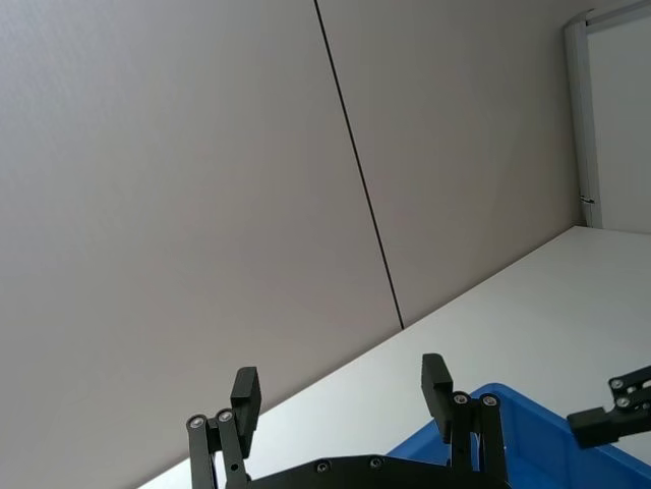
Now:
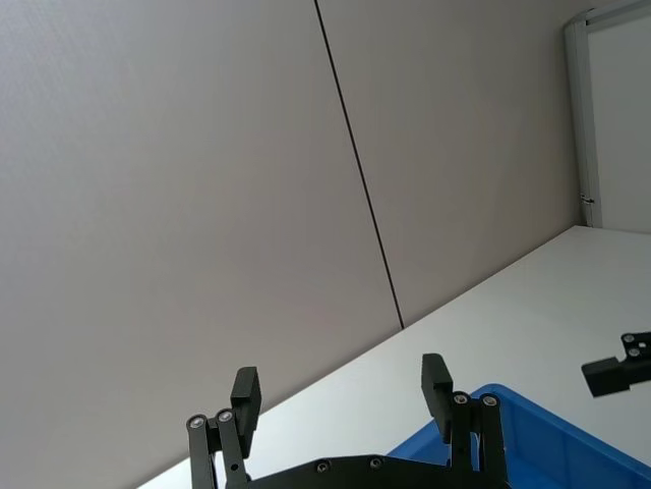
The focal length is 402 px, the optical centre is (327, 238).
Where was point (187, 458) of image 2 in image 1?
[187, 459]
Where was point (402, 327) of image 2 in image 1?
[402, 327]
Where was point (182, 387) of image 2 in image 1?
[182, 387]
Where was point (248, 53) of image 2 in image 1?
[248, 53]
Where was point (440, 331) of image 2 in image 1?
[441, 331]
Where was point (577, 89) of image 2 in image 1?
[576, 89]
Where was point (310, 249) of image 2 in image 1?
[310, 249]
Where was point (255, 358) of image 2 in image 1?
[256, 358]
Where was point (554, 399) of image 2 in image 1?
[555, 399]
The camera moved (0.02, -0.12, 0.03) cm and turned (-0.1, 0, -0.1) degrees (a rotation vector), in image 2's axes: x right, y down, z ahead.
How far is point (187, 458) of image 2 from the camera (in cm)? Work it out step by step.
Same point in image 1: (187, 459)
Lens distortion: small
Corrected for the turn = (187, 459) rotated by (0.1, 0, 0.1) degrees = (187, 458)
Shift in x = 187 - 187 = 0 px, too small to triangulate
Depth by eye ~ 47.3 cm
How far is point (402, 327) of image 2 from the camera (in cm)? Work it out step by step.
Same point in image 1: (402, 327)
Lens distortion: small
Corrected for the turn = (402, 327) rotated by (0.1, 0, 0.1) degrees = (402, 326)
Shift in y = 326 - 327 = -1 px, too small to triangulate
Depth by eye ~ 61.3 cm
